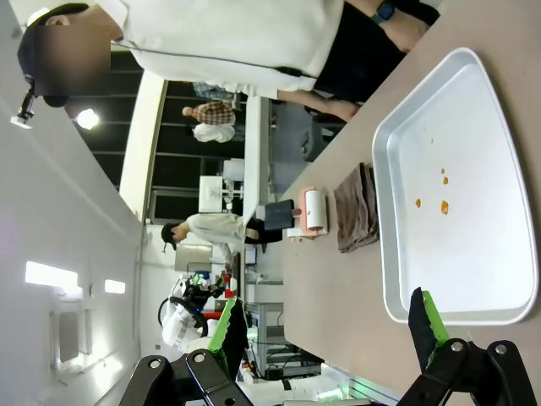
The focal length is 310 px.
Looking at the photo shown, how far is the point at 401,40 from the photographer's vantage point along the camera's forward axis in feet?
1.76

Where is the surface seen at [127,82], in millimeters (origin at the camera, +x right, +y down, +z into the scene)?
(-2889, -2696, 5589)

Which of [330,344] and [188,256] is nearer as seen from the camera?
[330,344]

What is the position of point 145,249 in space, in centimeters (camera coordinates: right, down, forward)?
(-219.9, 68.8, 532.4)

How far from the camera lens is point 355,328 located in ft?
2.03

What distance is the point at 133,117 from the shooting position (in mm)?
5554

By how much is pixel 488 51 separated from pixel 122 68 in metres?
6.89

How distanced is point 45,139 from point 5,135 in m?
0.61

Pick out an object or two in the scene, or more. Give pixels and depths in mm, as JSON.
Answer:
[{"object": "tray", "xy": [473, 212], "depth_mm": 331}]

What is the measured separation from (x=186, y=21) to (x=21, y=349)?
2.46 metres

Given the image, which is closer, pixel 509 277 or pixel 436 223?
pixel 509 277

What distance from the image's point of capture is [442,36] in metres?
0.37

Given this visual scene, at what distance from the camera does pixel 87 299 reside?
307.3 cm

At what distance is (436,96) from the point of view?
40.0 centimetres

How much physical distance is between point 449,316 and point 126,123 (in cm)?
620.0

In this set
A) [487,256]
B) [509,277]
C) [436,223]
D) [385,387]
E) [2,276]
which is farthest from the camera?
[2,276]

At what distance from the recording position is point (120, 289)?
4323mm

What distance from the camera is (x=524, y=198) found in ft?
0.79
